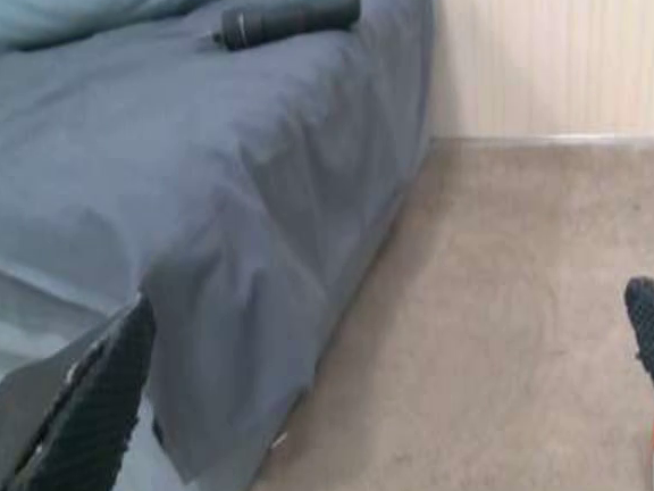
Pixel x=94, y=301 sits 0.418 m from the camera.
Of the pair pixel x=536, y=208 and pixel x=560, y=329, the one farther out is pixel x=536, y=208.
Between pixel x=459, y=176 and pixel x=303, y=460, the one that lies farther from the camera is pixel x=459, y=176.
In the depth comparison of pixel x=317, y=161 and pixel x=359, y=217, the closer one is pixel x=317, y=161.
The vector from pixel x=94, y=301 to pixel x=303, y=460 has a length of 0.289 m.
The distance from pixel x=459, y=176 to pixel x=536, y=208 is 0.165 m.
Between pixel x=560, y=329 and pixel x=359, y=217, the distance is 0.272 m.
